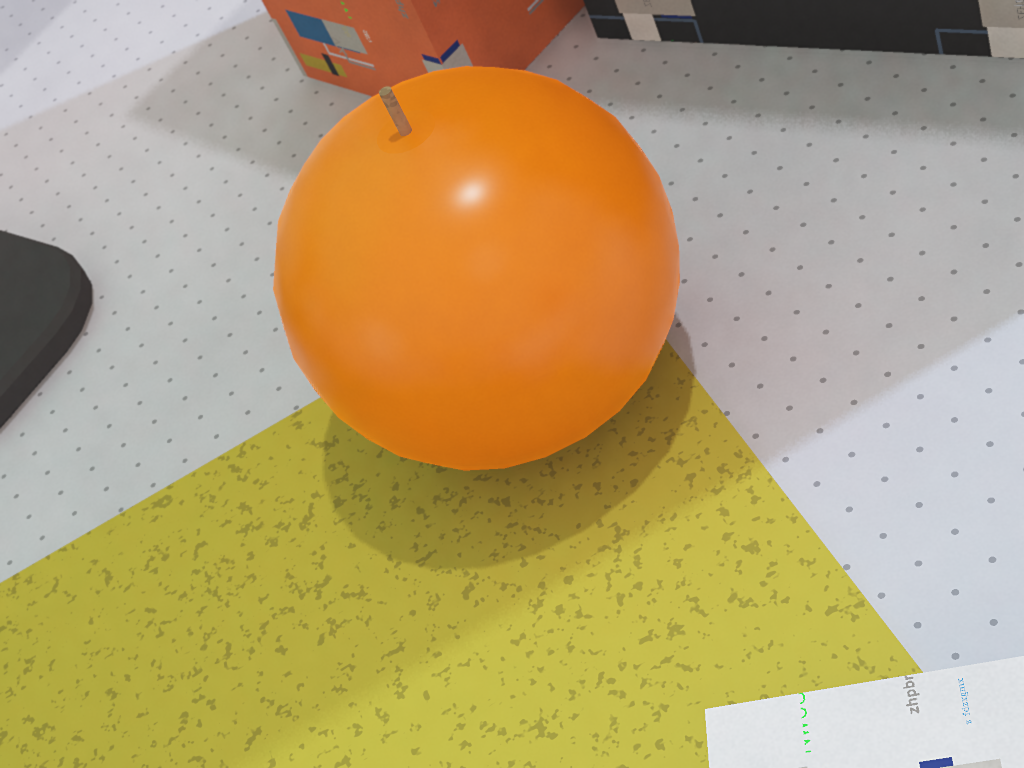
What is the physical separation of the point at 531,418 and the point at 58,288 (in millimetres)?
178

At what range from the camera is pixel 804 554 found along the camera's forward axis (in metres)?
0.31

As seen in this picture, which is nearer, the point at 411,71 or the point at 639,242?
the point at 639,242

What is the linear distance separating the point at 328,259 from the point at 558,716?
0.10m

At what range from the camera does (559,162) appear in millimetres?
302

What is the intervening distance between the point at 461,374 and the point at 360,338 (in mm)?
20

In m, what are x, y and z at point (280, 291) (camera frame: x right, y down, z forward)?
(-0.046, -0.018, 0.322)

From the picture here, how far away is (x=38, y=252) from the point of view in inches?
17.61

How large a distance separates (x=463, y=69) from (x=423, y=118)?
0.071 feet

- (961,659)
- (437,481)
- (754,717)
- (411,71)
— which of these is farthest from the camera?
(411,71)

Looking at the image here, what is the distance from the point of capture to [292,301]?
316 millimetres

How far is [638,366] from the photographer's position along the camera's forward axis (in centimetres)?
31.9

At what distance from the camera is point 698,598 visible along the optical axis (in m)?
0.31

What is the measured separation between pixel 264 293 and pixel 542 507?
116mm

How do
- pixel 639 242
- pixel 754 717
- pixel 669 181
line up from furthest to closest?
pixel 669 181 → pixel 639 242 → pixel 754 717

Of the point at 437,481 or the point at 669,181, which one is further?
the point at 669,181

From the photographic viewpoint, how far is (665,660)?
0.30 m

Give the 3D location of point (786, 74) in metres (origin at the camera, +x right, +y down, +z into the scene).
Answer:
(0.068, -0.077, 0.403)

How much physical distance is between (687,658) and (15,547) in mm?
174

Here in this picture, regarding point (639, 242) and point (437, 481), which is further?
point (437, 481)

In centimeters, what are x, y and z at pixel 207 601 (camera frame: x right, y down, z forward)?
(-6.6, 4.7, 35.5)

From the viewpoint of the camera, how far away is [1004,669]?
0.25 meters

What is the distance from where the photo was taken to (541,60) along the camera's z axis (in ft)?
1.45
